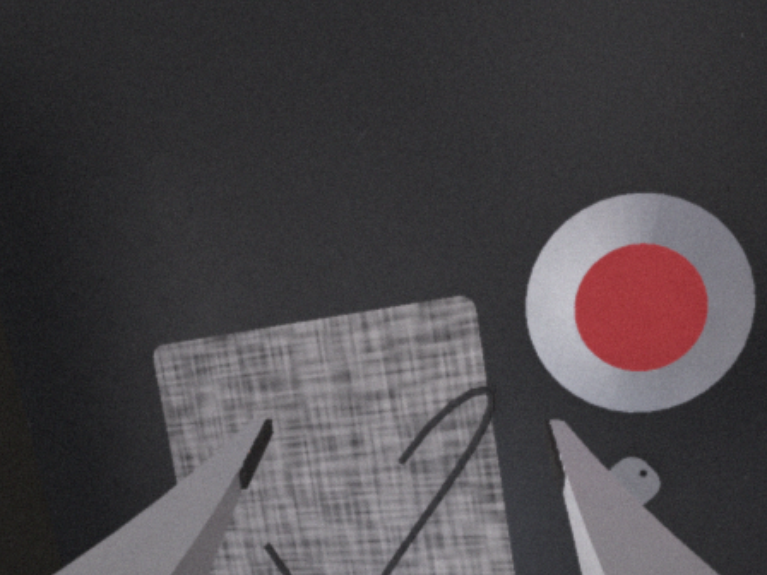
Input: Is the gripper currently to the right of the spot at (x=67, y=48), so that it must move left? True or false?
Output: True.
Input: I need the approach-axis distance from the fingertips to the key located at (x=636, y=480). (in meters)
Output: 0.115 meters.
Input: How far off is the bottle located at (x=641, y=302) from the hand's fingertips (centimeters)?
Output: 6.9 centimeters.
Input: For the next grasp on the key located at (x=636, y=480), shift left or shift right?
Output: Right.
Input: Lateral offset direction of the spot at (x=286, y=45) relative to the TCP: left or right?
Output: Left.
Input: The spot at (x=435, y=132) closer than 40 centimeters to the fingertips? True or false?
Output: True.
